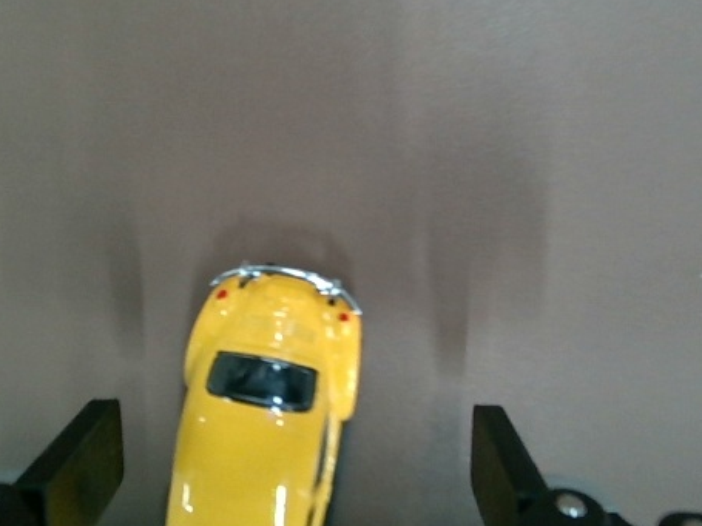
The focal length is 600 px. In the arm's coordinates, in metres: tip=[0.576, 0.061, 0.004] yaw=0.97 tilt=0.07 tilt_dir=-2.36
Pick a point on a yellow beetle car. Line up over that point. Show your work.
Yellow beetle car: at (273, 347)
Where the gripper would land: (302, 417)
Error right in the picture: about -0.004 m
Error up in the picture: about 0.027 m
Picture right, in the arm's axes = (cos(yaw), sin(yaw)) = (cos(0.97), sin(0.97)) = (0.565, 0.825)
Picture up, in the arm's axes = (-sin(yaw), cos(yaw)) = (-0.825, 0.565)
Move = error right * picture right + error up * picture up = -0.004 * (0.565, 0.825) + 0.027 * (-0.825, 0.565) = (-0.025, 0.012) m
Target = tip + move = (0.576, 0.061) + (-0.025, 0.012) = (0.551, 0.073) m
Distance to move = sqrt((-0.025)^2 + 0.012^2) = 0.028 m
Already lined up (within 0.02 m)? 0.028 >= 0.02, so no
